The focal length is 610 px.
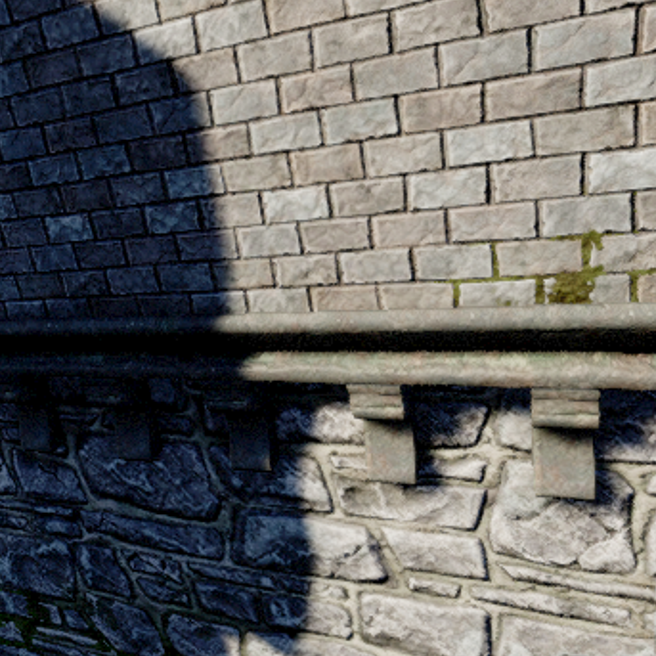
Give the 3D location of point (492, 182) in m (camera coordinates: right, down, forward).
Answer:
(0.74, -0.69, 2.98)

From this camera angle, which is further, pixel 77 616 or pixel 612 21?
pixel 77 616

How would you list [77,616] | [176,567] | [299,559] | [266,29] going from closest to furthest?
[266,29] → [299,559] → [176,567] → [77,616]

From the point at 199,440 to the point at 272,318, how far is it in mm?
1697

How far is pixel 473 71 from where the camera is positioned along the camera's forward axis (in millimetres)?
2797

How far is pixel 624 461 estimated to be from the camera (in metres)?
3.98

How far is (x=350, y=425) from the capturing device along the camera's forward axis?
4.34 metres

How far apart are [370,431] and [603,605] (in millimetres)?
1874

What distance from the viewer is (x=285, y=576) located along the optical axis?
5098 millimetres

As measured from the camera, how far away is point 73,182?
11.5 feet

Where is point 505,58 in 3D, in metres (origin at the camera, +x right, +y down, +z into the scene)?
(0.75, -1.18, 2.75)

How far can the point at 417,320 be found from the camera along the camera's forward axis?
10.8 ft

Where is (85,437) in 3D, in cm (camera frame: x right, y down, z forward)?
(-210, 93, 506)

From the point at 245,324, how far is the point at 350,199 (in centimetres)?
95

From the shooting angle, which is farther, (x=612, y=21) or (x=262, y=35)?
(x=262, y=35)

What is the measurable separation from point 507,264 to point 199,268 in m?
1.67

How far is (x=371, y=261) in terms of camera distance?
3277 millimetres

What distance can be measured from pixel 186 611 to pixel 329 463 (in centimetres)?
234

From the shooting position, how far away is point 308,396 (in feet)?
14.2

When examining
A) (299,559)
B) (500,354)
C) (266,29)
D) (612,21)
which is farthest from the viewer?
(299,559)

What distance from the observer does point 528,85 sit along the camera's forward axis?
9.11ft

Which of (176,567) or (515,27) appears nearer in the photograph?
(515,27)

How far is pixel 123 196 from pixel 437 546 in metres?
3.21
